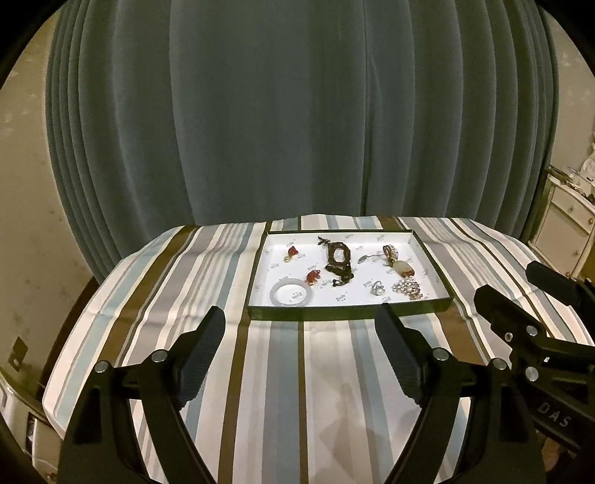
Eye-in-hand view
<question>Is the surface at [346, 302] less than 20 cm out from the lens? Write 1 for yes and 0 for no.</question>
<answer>0</answer>
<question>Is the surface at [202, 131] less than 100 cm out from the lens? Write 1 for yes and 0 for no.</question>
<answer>1</answer>
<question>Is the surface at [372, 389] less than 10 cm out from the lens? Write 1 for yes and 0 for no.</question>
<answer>0</answer>
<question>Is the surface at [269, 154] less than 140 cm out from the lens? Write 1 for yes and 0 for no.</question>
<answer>1</answer>
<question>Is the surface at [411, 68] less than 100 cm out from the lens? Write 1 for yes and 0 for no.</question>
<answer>1</answer>
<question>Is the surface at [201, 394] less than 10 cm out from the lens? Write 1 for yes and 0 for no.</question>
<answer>0</answer>
